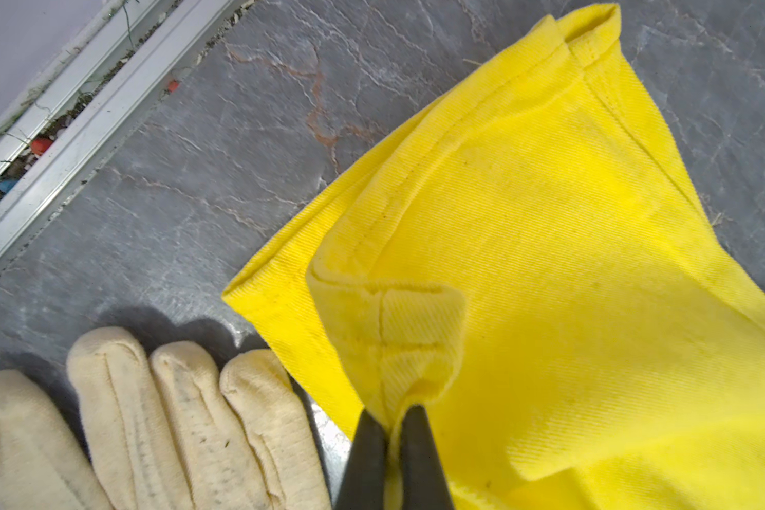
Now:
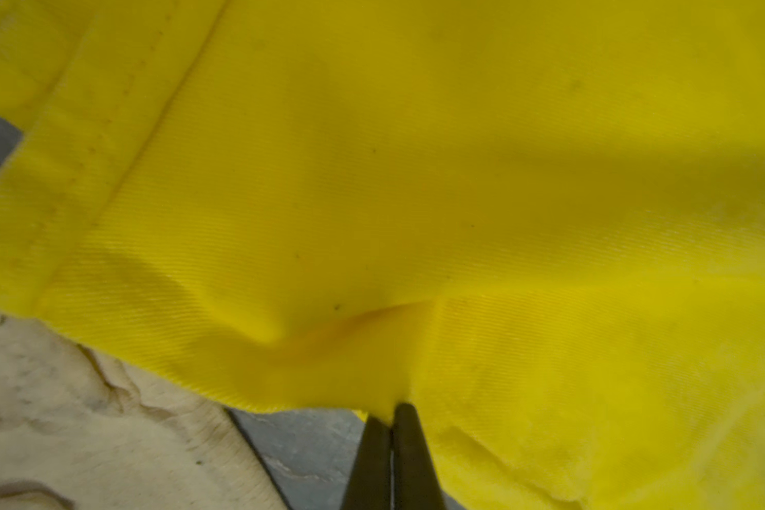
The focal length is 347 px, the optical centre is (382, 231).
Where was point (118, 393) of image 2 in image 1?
[273, 499]
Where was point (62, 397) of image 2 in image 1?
[241, 500]
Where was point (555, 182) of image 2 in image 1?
[568, 364]
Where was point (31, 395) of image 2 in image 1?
[222, 497]
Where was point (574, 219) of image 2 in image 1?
[582, 390]
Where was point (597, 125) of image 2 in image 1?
[591, 328]
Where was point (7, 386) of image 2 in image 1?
[209, 490]
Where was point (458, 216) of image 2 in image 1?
[508, 385]
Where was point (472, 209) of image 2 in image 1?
[516, 380]
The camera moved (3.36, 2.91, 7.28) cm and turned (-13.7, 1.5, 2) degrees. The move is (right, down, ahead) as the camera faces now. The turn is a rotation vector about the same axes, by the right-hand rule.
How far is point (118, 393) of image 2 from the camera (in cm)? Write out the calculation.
Match in image 1: (273, 499)
Lens distortion: small, but non-square pixels can throw off triangulation
Estimated depth ≈ 11.3 cm
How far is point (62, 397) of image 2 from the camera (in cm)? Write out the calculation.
Match in image 1: (241, 500)
Lens distortion: small, but non-square pixels can throw off triangulation
Estimated depth ≈ 10.8 cm
